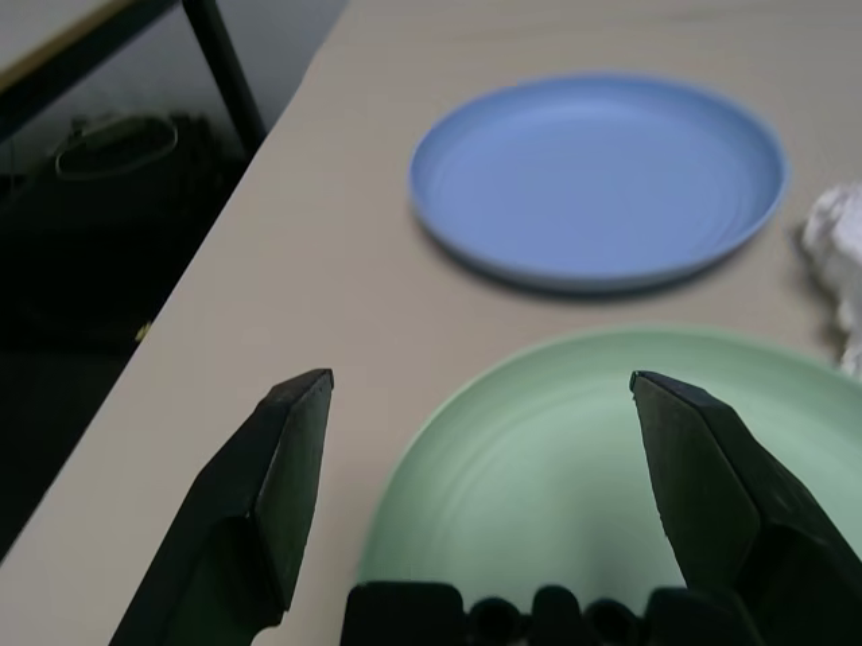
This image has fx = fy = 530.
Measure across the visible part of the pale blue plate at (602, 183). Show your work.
Actual size: about 18.7 cm
Endpoints: (411, 183), (785, 183)
Size in pixels = 785 - 411 = 374 px
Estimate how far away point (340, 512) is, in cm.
19.5
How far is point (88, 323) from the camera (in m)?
1.06
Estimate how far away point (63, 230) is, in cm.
136.4
